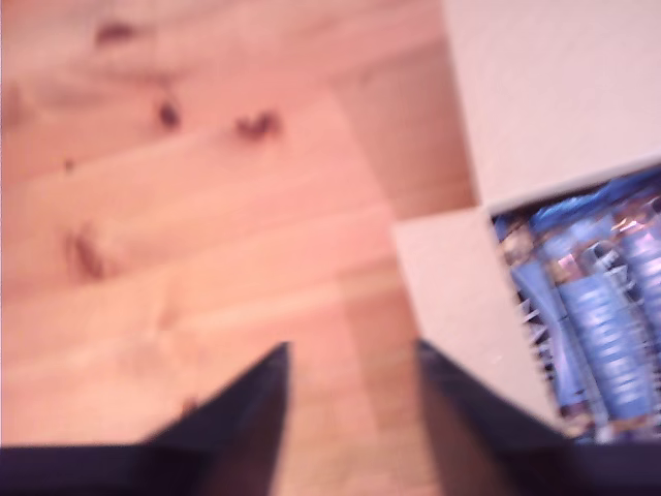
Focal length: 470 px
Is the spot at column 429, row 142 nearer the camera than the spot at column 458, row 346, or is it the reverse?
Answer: The spot at column 458, row 346.
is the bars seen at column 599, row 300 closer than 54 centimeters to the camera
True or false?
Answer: True.
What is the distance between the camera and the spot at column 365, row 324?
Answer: Approx. 30.9 centimeters.
